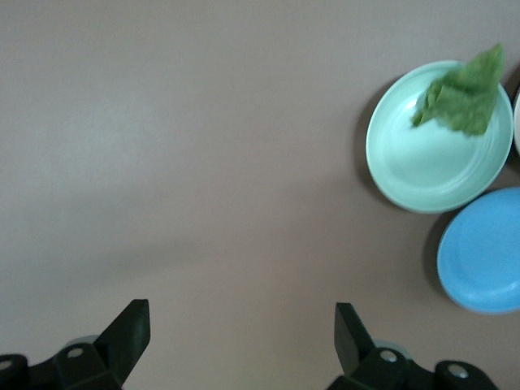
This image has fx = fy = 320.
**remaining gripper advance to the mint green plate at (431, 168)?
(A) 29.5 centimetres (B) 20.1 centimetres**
(A) 29.5 centimetres

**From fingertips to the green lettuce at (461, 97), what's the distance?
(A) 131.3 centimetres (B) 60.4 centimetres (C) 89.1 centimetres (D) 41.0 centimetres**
(D) 41.0 centimetres

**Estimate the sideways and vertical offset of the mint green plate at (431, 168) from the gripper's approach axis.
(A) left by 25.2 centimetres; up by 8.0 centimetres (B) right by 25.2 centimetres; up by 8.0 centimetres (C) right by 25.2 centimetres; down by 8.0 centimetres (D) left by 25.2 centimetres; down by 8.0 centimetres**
(B) right by 25.2 centimetres; up by 8.0 centimetres

